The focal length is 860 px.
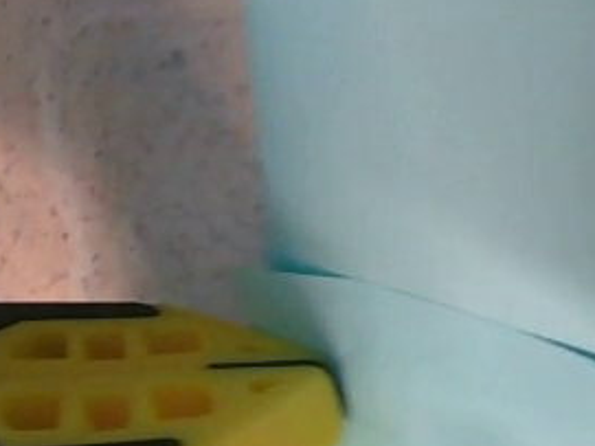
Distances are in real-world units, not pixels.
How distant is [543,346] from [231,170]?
7.4 centimetres

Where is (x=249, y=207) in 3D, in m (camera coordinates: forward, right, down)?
(0.167, -0.009, -0.003)

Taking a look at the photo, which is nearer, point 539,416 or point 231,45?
point 539,416

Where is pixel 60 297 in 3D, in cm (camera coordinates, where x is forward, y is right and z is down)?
(26.7, -7.1, 2.3)

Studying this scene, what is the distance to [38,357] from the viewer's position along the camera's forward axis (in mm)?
159

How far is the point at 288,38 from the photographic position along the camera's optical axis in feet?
0.47

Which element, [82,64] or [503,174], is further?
[82,64]

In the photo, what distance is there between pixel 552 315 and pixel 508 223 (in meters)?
0.01

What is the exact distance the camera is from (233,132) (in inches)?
6.43

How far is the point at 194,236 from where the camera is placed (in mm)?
188

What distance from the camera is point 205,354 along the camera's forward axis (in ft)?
0.52

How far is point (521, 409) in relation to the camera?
12.6 cm

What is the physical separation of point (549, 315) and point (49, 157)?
0.16m

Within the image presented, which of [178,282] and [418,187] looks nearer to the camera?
[418,187]

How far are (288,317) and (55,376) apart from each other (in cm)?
4.5

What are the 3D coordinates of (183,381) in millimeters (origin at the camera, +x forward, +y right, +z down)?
(148, -19, 27)

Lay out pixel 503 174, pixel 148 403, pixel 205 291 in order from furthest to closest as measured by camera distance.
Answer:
pixel 205 291
pixel 148 403
pixel 503 174

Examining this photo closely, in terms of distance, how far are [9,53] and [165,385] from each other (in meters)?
0.13

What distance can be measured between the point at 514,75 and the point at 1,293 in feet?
0.81

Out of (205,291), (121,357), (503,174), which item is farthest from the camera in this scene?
(205,291)

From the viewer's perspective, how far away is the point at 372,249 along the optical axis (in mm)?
142

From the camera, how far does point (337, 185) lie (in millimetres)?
144

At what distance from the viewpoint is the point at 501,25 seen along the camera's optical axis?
107mm
